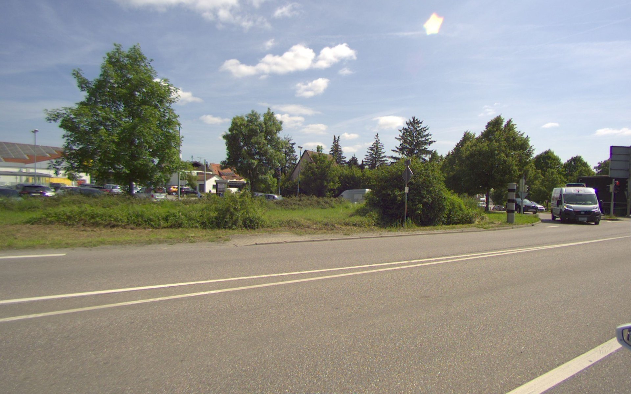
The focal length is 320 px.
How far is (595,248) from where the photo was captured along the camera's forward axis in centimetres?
996

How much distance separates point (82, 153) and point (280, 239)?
1422cm

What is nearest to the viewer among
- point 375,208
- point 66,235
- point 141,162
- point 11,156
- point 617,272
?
point 617,272

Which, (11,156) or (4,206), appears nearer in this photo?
(4,206)

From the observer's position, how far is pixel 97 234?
38.1 ft

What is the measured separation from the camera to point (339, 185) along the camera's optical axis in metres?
51.6

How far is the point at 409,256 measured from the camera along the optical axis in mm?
8170

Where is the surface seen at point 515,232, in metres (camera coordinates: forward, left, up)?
(13.82, -8.43, -1.38)

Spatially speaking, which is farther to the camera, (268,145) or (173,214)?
(268,145)

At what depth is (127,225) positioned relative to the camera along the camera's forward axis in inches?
528

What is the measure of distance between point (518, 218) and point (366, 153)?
5394 centimetres

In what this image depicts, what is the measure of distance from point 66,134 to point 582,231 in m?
27.3

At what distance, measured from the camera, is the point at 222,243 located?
970 cm

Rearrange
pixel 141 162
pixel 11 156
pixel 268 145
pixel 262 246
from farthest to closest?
pixel 11 156
pixel 268 145
pixel 141 162
pixel 262 246

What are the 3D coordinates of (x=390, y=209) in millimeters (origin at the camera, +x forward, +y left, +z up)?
(21285, -4749, -679)

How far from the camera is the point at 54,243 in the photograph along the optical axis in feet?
29.2

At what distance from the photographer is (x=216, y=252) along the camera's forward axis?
320 inches

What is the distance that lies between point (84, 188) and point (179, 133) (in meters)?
6.52

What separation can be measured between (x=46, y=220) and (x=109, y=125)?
23.6 feet

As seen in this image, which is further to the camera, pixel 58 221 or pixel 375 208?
pixel 375 208

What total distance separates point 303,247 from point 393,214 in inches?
544

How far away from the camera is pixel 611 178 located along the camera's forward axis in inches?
1063

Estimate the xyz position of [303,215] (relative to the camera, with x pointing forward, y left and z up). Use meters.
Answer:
(20.44, 0.94, -1.00)
